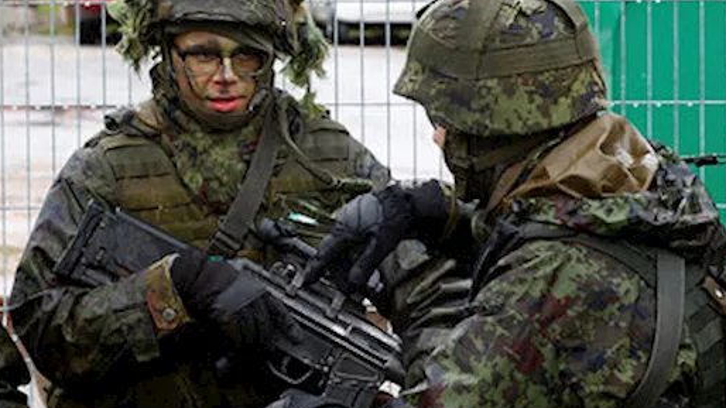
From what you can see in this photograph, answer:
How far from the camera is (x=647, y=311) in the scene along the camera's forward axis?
877 cm

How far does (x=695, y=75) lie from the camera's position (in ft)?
46.2

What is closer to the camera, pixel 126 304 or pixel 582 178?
pixel 582 178

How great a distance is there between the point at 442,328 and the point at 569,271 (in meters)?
0.70

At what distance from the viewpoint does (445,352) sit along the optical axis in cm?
875

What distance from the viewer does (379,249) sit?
1003 centimetres

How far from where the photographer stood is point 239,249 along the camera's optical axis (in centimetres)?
1118

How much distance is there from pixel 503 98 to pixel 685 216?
0.51 meters

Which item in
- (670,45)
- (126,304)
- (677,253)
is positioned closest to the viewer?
(677,253)

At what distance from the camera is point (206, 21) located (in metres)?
11.1

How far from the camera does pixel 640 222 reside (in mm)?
8746

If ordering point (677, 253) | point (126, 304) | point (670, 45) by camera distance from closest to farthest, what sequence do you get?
point (677, 253), point (126, 304), point (670, 45)

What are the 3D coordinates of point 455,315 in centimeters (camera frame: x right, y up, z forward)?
(19, -23, 990)

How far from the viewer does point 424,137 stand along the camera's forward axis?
18.8 metres

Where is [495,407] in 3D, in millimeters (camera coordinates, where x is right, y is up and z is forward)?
(240, -370, 8622)

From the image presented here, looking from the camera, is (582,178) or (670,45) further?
(670,45)

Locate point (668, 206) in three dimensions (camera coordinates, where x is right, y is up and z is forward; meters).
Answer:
(0.58, -0.01, 8.94)

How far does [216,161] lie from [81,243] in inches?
22.7

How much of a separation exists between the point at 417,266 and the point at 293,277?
510mm

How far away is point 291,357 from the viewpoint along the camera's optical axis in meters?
10.4

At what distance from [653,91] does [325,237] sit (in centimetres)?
357

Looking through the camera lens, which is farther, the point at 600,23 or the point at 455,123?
the point at 600,23

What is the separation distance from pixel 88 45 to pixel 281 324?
4.33 metres
